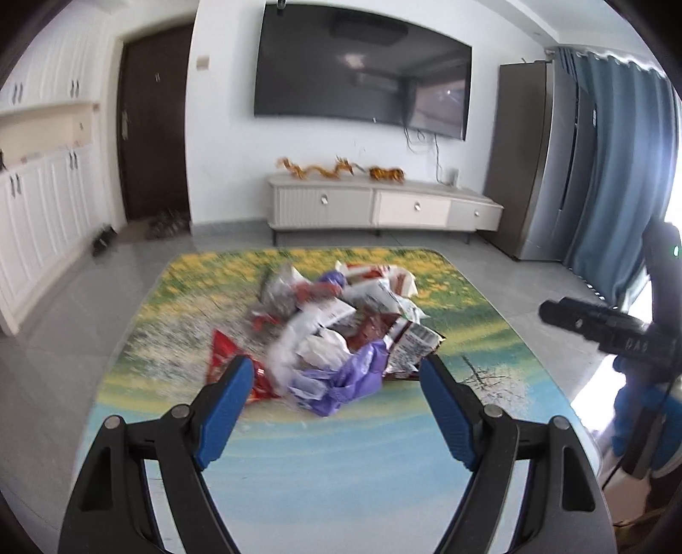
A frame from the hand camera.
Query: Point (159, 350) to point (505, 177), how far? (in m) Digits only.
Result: 2.422
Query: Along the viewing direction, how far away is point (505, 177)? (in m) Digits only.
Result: 1.738
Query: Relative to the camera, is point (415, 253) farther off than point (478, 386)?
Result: Yes
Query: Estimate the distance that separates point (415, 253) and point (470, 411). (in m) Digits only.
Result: 0.532
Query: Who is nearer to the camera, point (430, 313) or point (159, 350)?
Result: point (159, 350)
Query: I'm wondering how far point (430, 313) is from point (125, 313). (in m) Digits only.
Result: 1.281
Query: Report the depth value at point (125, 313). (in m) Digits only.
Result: 0.942
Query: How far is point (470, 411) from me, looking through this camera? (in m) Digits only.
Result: 0.070
